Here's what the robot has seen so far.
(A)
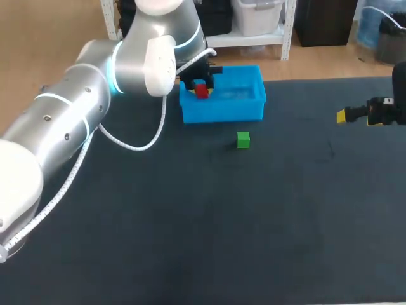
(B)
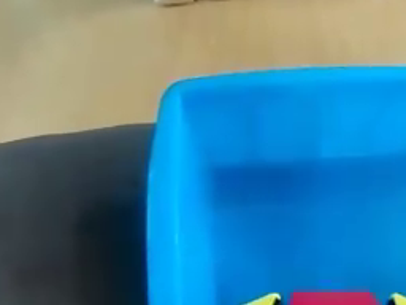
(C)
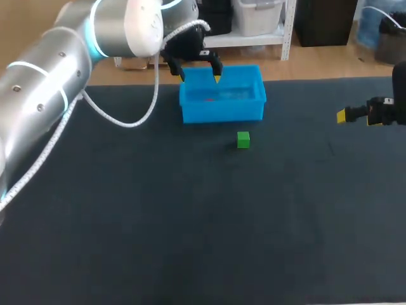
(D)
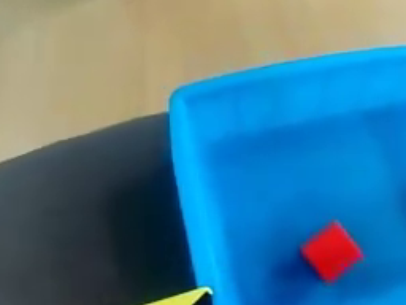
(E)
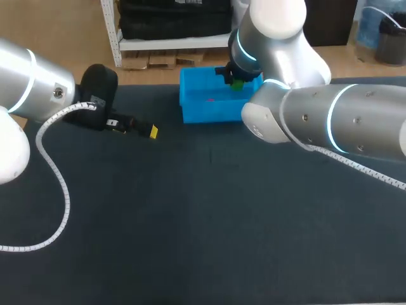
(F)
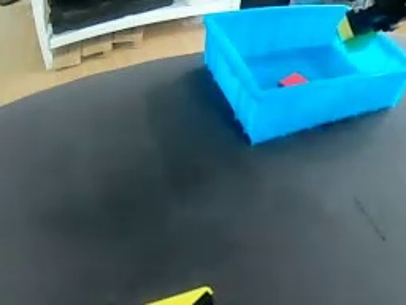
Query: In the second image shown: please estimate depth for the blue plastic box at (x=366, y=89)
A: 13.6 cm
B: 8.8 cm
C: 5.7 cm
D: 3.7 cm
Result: A
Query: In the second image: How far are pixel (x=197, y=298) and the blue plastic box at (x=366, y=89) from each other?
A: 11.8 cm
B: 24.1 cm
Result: A
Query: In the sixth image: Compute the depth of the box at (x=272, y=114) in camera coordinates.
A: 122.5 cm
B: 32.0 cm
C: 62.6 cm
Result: B
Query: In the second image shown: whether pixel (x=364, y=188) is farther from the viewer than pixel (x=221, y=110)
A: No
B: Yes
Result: B
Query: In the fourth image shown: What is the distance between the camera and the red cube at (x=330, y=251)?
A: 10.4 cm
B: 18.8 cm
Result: B
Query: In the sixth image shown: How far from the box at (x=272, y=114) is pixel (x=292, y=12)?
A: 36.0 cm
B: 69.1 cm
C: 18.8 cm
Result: C
